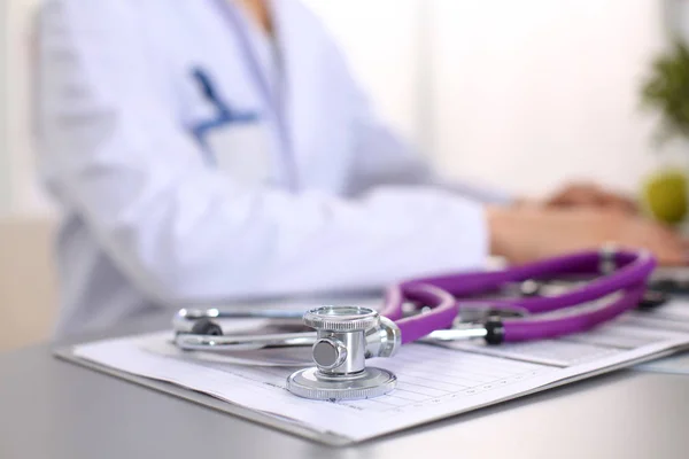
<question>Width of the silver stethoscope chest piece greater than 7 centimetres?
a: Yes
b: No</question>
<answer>b: No</answer>
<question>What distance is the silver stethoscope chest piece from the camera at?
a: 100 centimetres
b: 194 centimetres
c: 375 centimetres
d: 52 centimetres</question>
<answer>d: 52 centimetres</answer>
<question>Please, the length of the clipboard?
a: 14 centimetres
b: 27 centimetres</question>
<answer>b: 27 centimetres</answer>
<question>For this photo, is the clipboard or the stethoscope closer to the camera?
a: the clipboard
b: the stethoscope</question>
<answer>a: the clipboard</answer>
